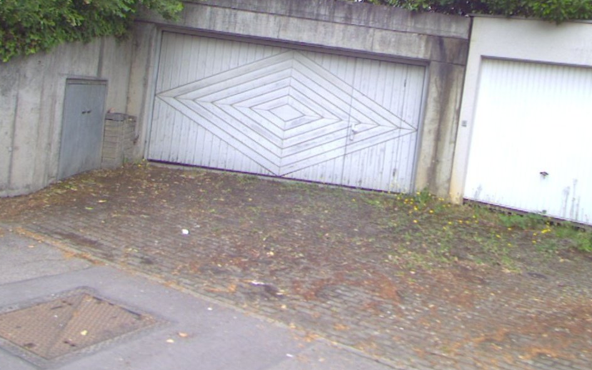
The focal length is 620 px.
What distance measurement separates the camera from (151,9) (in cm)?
844

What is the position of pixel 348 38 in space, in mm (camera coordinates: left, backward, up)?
(-839, -9589, 2230)

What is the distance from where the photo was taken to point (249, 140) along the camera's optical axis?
10.2 m

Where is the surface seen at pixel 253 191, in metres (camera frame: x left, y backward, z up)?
(0.62, -9.09, -0.09)

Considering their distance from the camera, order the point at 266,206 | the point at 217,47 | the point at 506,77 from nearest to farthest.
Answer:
the point at 266,206, the point at 506,77, the point at 217,47

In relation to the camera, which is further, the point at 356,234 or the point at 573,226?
the point at 573,226

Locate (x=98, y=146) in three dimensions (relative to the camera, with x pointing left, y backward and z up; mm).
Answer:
(2804, -8886, 528)

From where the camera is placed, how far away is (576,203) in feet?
29.1

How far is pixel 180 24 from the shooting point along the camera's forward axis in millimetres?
9688

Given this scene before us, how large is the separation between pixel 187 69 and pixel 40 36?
3459 mm

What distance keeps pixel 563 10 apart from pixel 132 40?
6519mm

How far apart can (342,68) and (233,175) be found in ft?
8.06

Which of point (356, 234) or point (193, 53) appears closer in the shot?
point (356, 234)

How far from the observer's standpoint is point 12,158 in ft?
22.5

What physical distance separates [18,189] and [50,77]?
125 cm

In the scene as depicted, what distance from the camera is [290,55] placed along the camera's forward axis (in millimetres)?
9977

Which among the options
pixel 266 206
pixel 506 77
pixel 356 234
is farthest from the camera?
pixel 506 77

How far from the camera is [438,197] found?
9804 mm

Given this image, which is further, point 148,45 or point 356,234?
point 148,45

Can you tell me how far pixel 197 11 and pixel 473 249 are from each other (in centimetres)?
552

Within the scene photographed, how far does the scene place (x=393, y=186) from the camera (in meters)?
10.1

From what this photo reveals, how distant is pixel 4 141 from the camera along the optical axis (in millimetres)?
6745

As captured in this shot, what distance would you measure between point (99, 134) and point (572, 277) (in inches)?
253
